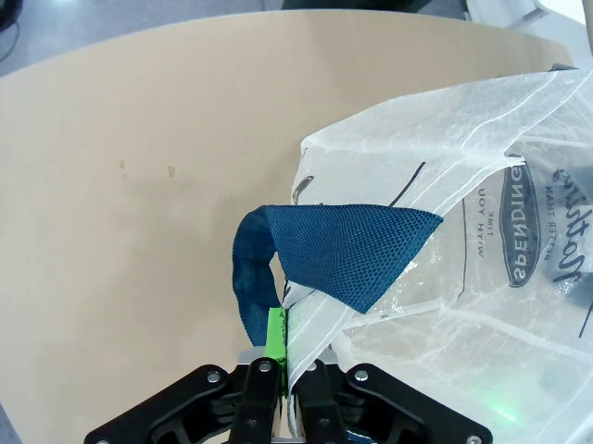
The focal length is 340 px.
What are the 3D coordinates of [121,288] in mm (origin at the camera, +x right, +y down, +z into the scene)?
(-194, 68, 352)

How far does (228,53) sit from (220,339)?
1.133 ft

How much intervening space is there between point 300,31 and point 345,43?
0.059 metres

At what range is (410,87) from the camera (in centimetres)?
40.9

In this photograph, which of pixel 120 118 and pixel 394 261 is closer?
pixel 394 261

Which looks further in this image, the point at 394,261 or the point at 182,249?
the point at 182,249

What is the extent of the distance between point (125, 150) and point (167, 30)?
0.163 m

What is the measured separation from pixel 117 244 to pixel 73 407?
0.759 ft

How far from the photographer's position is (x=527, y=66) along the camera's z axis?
0.473 m

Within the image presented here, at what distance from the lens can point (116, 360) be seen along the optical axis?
347mm

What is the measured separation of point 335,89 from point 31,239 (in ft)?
1.368

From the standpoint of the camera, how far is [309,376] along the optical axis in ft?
0.327

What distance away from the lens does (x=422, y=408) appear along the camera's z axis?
0.268ft

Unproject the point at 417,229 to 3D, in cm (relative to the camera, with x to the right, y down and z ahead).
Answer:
(4.3, 0.0, 10.7)

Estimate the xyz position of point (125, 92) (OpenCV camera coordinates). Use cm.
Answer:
(-19.6, -16.4, 34.6)

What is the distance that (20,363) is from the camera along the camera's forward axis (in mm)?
310

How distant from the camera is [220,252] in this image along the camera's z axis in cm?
37.7

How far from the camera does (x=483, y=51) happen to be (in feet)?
1.444

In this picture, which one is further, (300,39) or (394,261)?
(300,39)

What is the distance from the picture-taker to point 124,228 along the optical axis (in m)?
0.353

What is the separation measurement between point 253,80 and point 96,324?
13.61 inches
